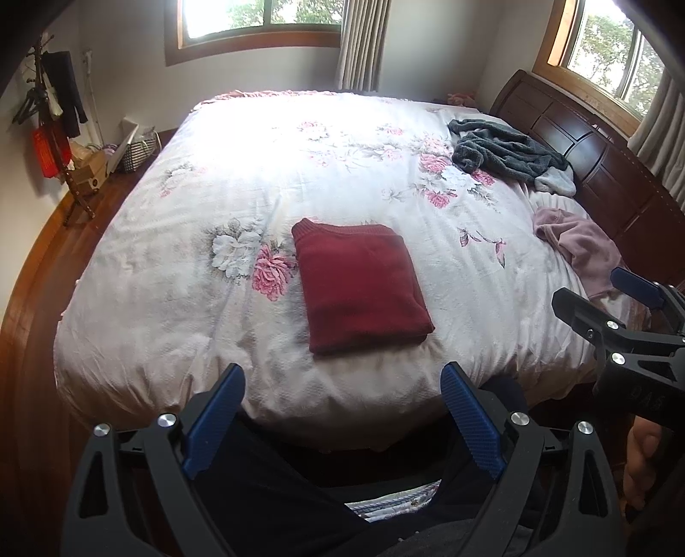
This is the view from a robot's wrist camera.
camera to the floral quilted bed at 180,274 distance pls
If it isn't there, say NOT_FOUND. 488 mm
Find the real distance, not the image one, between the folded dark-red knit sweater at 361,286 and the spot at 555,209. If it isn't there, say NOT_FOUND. 862 mm
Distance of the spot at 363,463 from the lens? 662 mm
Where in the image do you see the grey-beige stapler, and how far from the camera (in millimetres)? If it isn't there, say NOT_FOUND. NOT_FOUND
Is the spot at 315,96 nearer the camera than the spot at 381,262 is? no
